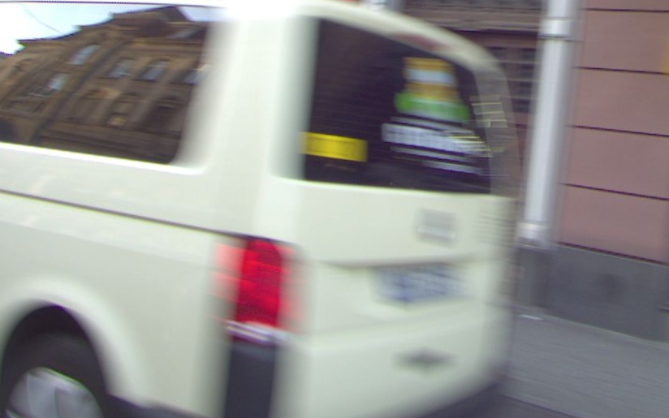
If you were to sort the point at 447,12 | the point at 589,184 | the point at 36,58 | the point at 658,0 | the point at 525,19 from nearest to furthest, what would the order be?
1. the point at 36,58
2. the point at 658,0
3. the point at 589,184
4. the point at 525,19
5. the point at 447,12

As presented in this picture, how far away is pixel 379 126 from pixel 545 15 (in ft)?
16.4

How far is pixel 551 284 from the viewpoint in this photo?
22.5 feet

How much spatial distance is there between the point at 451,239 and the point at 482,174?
1.58 feet

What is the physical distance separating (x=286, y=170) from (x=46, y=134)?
1224 mm

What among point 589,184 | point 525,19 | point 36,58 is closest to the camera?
point 36,58

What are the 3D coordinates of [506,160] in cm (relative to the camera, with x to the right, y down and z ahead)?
(81, -22, 368)

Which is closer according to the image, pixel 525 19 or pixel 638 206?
pixel 638 206

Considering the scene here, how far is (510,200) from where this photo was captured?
3.72 m

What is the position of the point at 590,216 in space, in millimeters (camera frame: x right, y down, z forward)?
(2135, 66, 6482)

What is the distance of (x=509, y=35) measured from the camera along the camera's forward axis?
7.38 meters

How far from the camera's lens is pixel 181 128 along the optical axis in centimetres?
274

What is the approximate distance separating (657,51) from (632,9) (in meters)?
0.41

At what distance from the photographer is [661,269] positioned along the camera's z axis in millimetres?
6103

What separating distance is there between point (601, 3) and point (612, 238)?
6.22 feet

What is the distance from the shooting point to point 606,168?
6.38m

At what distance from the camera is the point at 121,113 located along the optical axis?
126 inches

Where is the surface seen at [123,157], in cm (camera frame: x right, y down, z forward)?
(-71, -18, 287)

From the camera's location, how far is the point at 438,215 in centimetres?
309

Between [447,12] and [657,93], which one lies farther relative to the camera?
[447,12]

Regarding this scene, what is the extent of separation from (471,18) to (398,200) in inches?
202

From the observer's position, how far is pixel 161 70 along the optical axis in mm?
5195

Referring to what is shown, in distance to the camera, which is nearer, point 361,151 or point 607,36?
point 361,151
